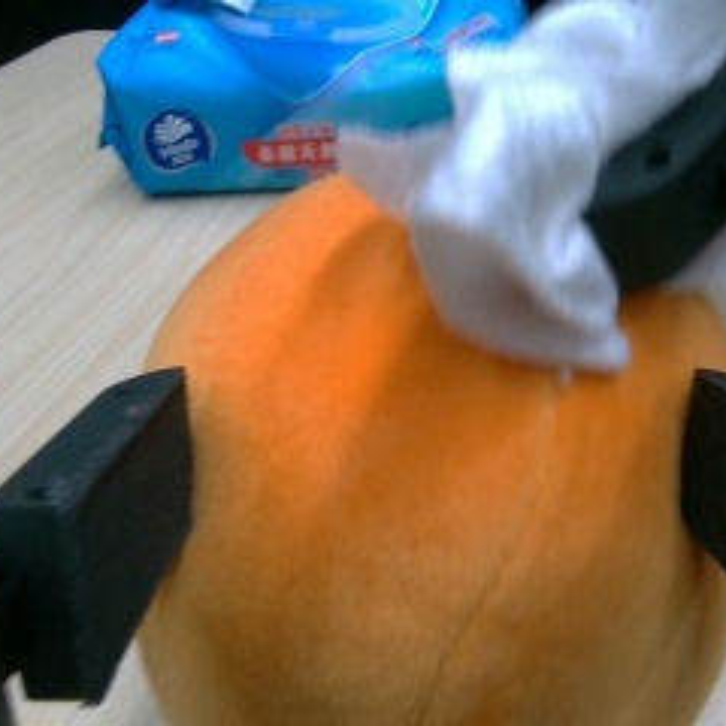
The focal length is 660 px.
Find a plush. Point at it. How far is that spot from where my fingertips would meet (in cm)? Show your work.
Where the fingertips would meet: at (434, 406), depth: about 11.4 cm
Plush: at (443, 570), depth: about 7.5 cm
Forward = object depth - fingertip depth = 7.5 - 11.4 = -3.9 cm
Right of the fingertips: about -0.2 cm
Down from the fingertips: about 1.6 cm
Straight-line distance = sqrt(forward^2 + right^2 + down^2) = sqrt((-3.9)^2 + (-0.2)^2 + 1.6^2) = 4.2 cm
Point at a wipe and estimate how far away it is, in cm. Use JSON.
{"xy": [488, 176], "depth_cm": 7.2}
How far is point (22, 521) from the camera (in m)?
0.061
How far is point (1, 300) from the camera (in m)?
0.285
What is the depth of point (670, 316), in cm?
9.6
